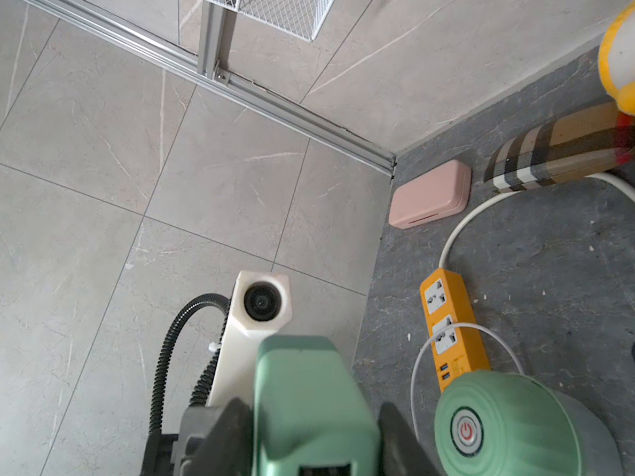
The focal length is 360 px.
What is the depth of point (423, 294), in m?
0.48
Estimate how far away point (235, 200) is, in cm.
69.3
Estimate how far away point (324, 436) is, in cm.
7.5
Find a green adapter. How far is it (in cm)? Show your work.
Location: (318, 431)
Edge pixels: (254, 432), (379, 437)
Size in the image = √((379 - 254)² + (437 - 432)²) = 125 px
Physical size ≈ 2.7 cm
Distance = focal length · physical size / size in the image = 360 · 2.7 / 125 = 7.8 cm
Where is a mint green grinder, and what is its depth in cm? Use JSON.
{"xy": [527, 452], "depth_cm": 22.3}
